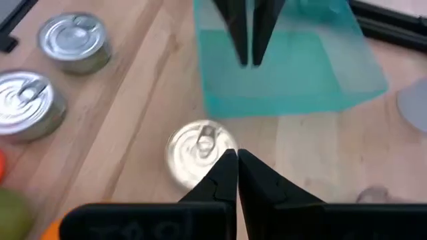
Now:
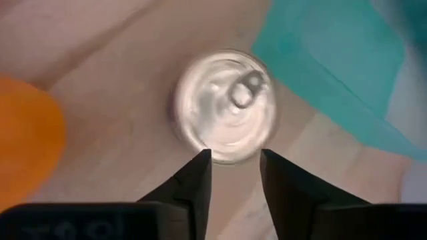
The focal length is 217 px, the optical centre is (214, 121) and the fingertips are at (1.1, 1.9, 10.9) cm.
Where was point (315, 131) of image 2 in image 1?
[286, 129]
